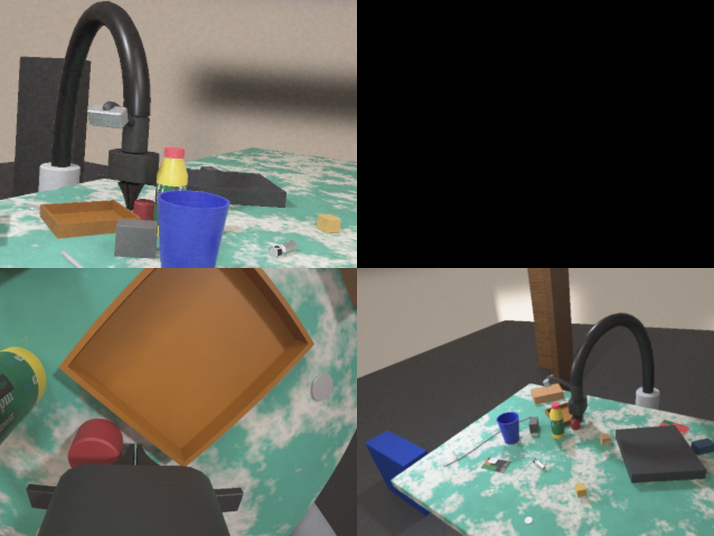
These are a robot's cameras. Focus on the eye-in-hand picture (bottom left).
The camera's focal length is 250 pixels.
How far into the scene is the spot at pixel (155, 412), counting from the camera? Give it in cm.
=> around 16.6 cm
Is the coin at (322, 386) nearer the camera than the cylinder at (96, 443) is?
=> no
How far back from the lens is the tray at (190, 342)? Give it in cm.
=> around 15.1 cm
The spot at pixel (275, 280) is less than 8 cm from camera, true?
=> no
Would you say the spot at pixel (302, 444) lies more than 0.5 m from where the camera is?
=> no
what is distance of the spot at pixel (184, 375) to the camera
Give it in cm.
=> around 15.9 cm
